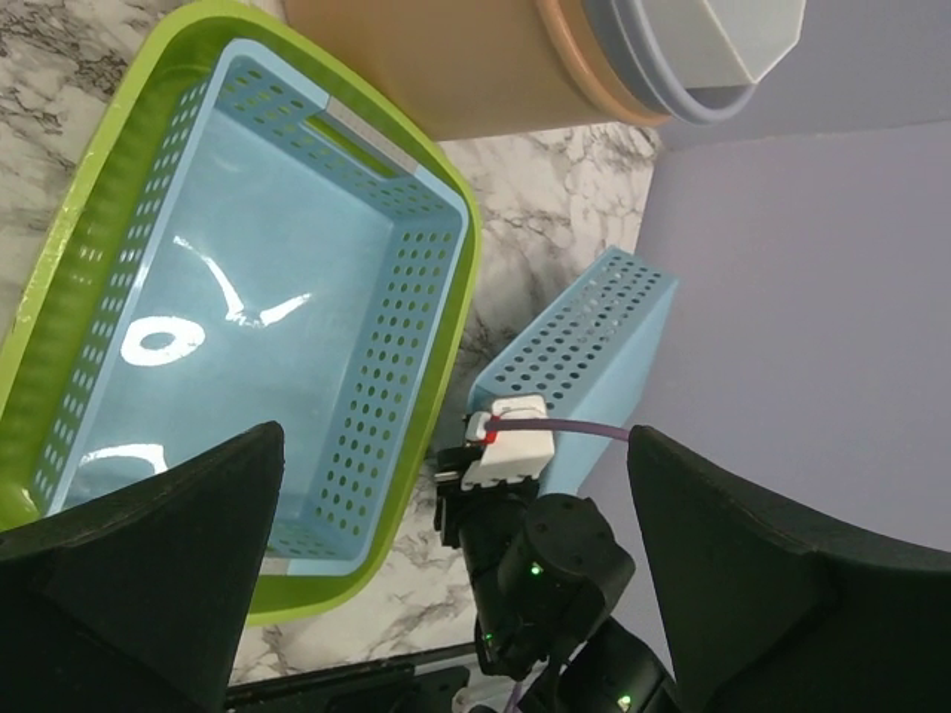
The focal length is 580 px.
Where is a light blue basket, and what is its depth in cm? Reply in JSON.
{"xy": [283, 278], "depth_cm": 44.7}
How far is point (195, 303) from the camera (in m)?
0.401
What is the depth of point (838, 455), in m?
0.658
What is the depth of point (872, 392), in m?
0.653
